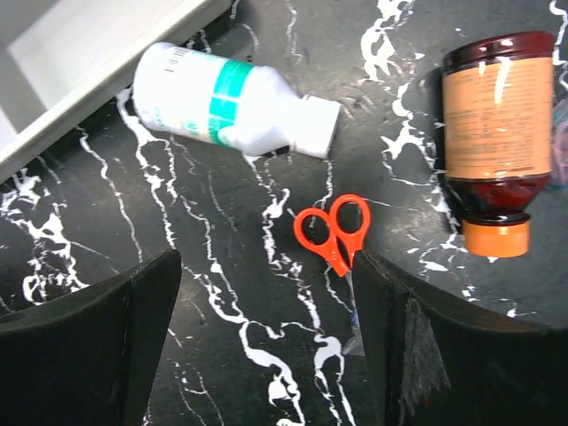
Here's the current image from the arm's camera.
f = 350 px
(1) If the amber bottle at (x=498, y=77) and the white bottle at (x=192, y=93) traded places in a tray, with the white bottle at (x=192, y=93) moving to where the amber bottle at (x=498, y=77) is, which way in the image would the white bottle at (x=192, y=93) move, left or right?
Solution: Right.
(2) If this image were mirrored top-to-bottom, would the white bottle at (x=192, y=93) then be to the left or right of the amber bottle at (x=498, y=77)?
Solution: Left.
